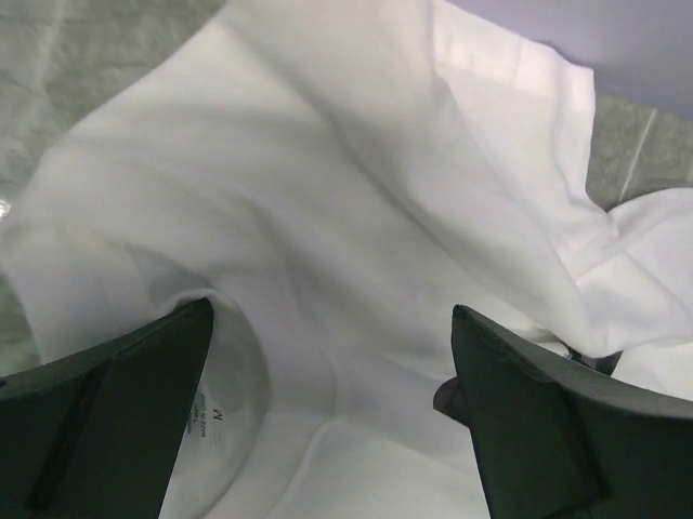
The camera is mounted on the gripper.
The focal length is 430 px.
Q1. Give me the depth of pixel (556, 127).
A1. approx. 8.2 inches

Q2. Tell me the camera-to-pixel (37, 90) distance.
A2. approx. 5.0 inches

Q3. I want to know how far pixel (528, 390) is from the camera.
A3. approx. 3.3 inches

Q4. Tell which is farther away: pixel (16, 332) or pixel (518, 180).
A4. pixel (518, 180)

